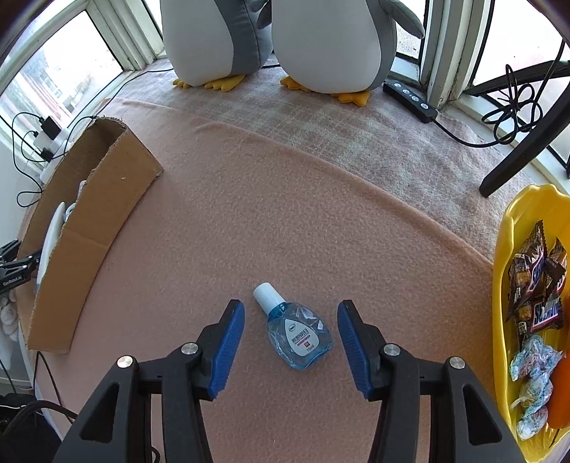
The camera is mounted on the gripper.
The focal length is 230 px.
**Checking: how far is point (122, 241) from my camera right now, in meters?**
Roughly 0.183 meters

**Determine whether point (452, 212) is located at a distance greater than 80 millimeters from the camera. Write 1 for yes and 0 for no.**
1

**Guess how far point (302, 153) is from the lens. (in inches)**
Roughly 7.1 inches

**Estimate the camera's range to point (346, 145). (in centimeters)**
Roughly 18.1 centimeters

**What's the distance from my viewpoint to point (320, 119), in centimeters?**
Roughly 19.9 centimeters

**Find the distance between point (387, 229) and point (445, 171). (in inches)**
Roughly 3.4 inches

